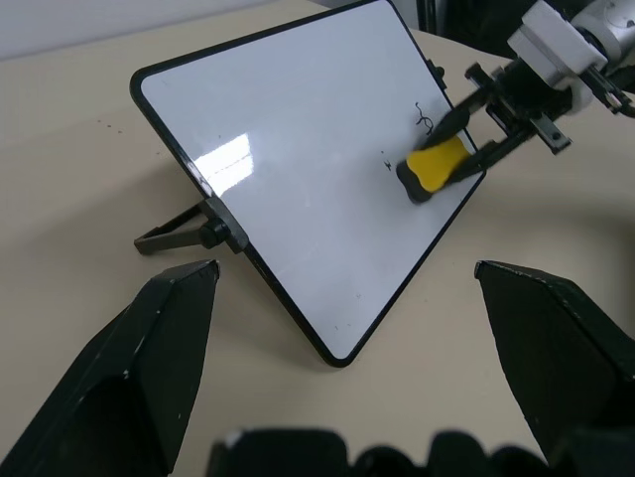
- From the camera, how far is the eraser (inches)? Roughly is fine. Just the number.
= 9
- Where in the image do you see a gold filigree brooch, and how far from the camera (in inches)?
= Gold filigree brooch not found
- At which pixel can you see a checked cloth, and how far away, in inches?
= No checked cloth in view
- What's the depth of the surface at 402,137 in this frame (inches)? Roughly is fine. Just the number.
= 10
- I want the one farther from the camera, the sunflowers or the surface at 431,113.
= Sunflowers not visible
